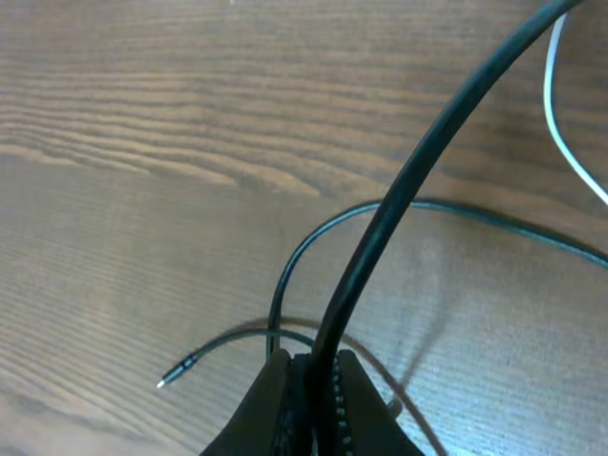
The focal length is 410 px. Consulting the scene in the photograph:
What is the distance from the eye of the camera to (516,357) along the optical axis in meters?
0.203

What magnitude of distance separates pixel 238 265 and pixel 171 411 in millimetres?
109

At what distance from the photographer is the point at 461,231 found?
0.221m

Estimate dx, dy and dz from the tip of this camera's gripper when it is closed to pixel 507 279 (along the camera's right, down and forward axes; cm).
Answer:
(10.4, -0.7, 11.4)

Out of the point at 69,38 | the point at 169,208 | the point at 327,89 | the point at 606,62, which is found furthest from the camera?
the point at 69,38

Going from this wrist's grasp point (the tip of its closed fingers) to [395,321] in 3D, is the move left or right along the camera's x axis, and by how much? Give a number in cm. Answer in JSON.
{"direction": "right", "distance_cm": 5.0}

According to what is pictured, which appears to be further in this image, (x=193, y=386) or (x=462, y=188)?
(x=193, y=386)

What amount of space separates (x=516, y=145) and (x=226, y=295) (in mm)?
195

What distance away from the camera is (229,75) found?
294 millimetres

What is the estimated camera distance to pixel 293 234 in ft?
0.850

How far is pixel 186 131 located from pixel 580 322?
0.272 meters

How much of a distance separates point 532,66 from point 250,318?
0.718ft

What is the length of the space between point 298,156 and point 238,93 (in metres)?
0.069

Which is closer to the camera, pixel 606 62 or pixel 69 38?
pixel 606 62

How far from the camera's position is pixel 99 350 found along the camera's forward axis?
1.012 feet

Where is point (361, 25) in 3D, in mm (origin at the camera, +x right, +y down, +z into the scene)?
(37, -128, 259)

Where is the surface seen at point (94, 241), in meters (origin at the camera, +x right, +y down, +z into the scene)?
(-0.164, 0.010, 0.324)

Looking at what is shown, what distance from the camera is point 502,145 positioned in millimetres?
218

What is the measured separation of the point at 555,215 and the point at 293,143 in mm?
156

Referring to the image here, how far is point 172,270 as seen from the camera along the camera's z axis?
0.292 metres

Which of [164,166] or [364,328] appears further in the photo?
[164,166]

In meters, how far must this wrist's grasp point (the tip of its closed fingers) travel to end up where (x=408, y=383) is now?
0.147

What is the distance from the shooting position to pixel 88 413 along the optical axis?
305 millimetres

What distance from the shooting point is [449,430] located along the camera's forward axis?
0.211 metres

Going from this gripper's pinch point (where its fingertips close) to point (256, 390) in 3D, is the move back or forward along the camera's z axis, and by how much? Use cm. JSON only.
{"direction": "back", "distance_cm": 2.2}

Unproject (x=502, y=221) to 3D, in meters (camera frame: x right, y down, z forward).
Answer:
(0.104, -0.004, 0.213)

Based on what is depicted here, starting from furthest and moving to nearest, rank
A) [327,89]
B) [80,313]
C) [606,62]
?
1. [80,313]
2. [327,89]
3. [606,62]
